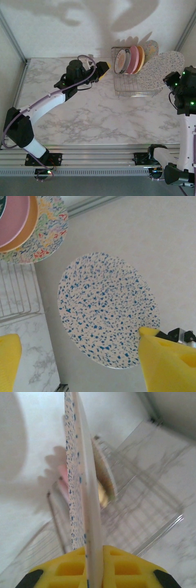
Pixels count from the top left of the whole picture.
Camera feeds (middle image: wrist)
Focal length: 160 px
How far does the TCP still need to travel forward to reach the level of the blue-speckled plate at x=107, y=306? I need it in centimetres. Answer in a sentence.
The blue-speckled plate at x=107, y=306 lies ahead of the gripper tips, along the gripper axis, by 21.6 cm.
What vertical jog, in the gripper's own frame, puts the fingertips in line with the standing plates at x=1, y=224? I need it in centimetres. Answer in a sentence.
Viewed through the wrist-mounted camera, the standing plates at x=1, y=224 are displaced vertically from the gripper's boresight by 3.5 cm up.
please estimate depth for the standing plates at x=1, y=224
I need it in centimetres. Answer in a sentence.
The camera sees the standing plates at x=1, y=224 at a depth of 32.1 cm.
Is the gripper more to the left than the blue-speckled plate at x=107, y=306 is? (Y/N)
Y.
